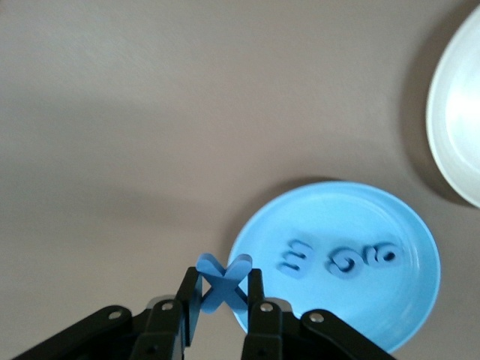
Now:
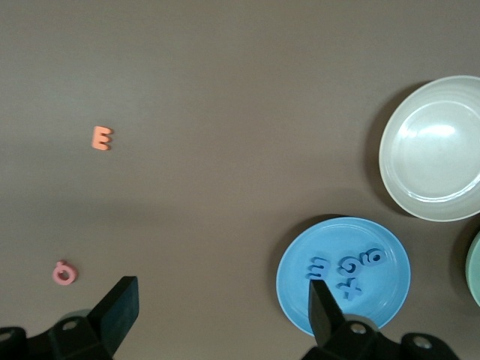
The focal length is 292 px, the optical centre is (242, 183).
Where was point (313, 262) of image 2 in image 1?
[290, 246]
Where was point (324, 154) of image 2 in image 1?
[338, 78]
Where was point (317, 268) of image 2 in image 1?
[296, 258]
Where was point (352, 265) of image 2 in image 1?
[350, 262]
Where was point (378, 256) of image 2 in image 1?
[392, 255]
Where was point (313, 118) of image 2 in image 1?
[330, 10]
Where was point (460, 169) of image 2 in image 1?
out of view
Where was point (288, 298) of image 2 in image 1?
hidden
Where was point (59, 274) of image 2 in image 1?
out of view
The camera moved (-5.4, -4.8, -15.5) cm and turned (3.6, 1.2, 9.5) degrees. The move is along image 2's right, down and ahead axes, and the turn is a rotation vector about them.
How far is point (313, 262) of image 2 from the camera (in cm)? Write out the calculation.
Match in image 1: (290, 246)
Lens distortion: small
With the camera's turn undone = (290, 246) rotated by (-3.6, -1.2, -9.5) degrees = (296, 257)
Shift in x = 296 - 313 = -17 px
Pixels from centre = 296 - 242 = 54 px
Depth = (focal length * move right - pixels from centre * move ahead) / shift = (292 * (-5.4) - 54 * (-15.5)) / (-17) = (-1576.8 - (-837)) / (-17) = -739.8 / (-17) = 43.5 cm
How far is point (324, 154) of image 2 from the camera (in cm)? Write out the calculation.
Match in image 1: (338, 78)
Lens distortion: small
With the camera's turn undone = (338, 78) rotated by (-3.6, -1.2, -9.5) degrees = (313, 85)
Shift in y = 85 - 154 = -69 px
Pixels from centre = 85 - 183 = -98 px
Depth = (focal length * move down - pixels from centre * move ahead) / shift = (292 * (-4.8) - (-98) * (-15.5)) / (-69) = (-1401.6 - 1519) / (-69) = -2920.6 / (-69) = 42.3 cm
